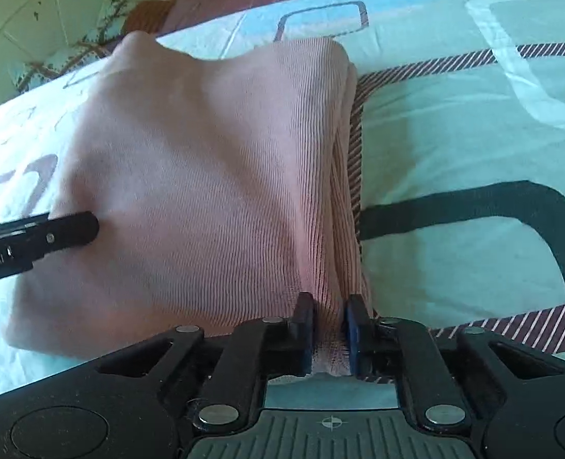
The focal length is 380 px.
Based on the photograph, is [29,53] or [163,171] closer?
[163,171]

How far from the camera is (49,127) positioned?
46.7 centimetres

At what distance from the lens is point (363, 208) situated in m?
0.22

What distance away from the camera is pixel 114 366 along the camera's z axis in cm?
7.7

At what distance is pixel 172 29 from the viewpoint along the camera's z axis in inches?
59.17

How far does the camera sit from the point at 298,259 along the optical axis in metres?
0.15

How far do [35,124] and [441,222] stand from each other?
59.5 cm

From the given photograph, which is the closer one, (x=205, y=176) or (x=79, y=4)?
(x=205, y=176)

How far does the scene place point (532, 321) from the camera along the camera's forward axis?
0.14 meters

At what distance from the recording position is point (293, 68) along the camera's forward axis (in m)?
0.22

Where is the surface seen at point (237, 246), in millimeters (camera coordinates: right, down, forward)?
(-20, 7, 168)

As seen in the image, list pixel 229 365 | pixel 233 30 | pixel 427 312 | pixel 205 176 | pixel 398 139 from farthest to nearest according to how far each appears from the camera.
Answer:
1. pixel 233 30
2. pixel 398 139
3. pixel 205 176
4. pixel 427 312
5. pixel 229 365

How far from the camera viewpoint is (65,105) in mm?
499

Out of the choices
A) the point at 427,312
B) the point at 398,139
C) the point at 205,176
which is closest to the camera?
the point at 427,312

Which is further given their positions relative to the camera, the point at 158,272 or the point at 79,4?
the point at 79,4

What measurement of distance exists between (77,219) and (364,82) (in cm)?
23.6

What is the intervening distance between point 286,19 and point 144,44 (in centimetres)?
21.0

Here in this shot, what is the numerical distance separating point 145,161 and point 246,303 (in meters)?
0.10

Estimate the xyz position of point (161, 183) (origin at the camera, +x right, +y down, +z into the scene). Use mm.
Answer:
(-64, -24, 196)

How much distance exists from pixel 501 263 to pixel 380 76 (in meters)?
0.19

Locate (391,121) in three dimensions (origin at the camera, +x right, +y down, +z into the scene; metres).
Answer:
(0.075, -0.076, 0.255)

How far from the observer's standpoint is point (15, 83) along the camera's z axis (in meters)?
1.13

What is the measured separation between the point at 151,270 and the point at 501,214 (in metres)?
0.18
